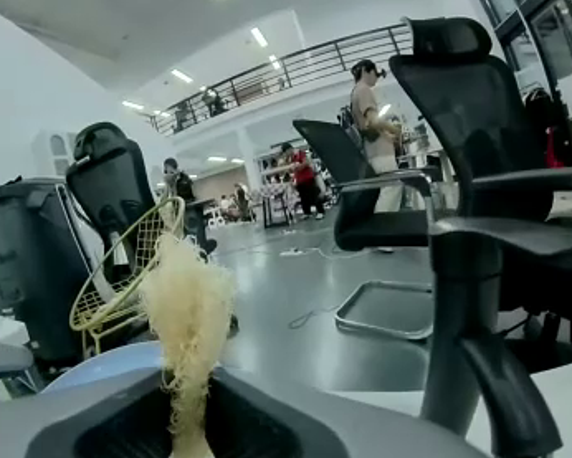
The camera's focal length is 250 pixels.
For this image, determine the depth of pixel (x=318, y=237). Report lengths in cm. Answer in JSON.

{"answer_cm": 306.7}

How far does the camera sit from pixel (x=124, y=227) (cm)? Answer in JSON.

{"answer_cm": 95.2}

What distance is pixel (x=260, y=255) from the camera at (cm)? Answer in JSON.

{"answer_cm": 276.9}

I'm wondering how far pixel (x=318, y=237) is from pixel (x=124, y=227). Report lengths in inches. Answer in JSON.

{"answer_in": 93.8}

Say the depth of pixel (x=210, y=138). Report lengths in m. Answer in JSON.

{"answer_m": 5.522}

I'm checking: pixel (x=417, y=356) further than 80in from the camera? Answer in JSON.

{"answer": false}

